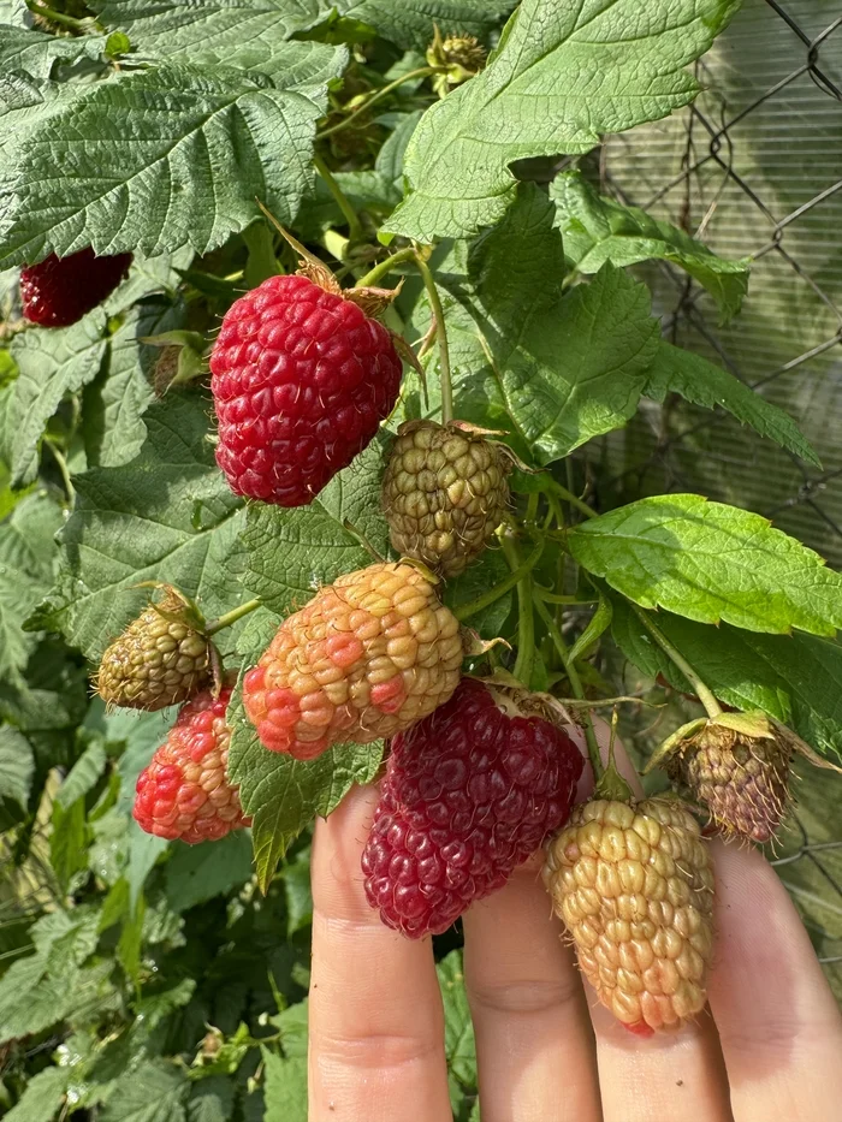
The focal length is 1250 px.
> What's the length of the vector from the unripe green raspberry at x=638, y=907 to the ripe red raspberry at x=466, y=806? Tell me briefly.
Close to 0.027 m.
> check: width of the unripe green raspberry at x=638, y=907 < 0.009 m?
No
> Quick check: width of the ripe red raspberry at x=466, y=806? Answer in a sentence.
It measures about 0.023 m.
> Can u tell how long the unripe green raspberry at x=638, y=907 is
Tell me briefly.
Maybe 0.031 m.
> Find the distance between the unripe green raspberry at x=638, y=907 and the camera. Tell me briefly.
0.166 m from the camera.
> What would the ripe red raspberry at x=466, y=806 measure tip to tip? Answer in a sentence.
It's 0.036 m long.
